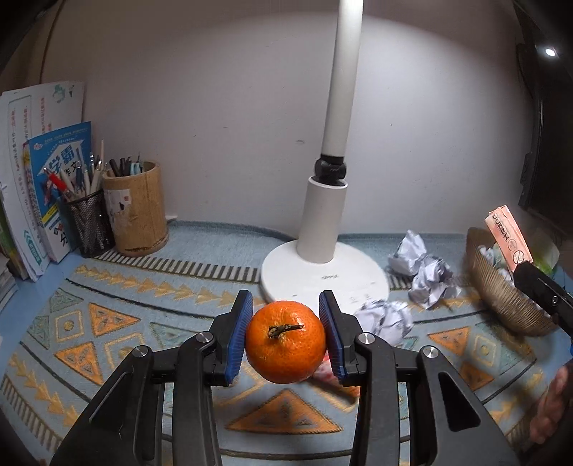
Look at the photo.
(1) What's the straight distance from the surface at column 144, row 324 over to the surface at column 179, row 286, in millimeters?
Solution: 66mm
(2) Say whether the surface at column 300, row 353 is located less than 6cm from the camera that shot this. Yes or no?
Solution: No
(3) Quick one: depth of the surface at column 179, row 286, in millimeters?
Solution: 235mm
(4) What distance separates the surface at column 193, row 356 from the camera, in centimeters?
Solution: 6.6cm
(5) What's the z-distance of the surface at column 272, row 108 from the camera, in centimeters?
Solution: 25.6cm
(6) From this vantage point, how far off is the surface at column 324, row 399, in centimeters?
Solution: 14.1cm
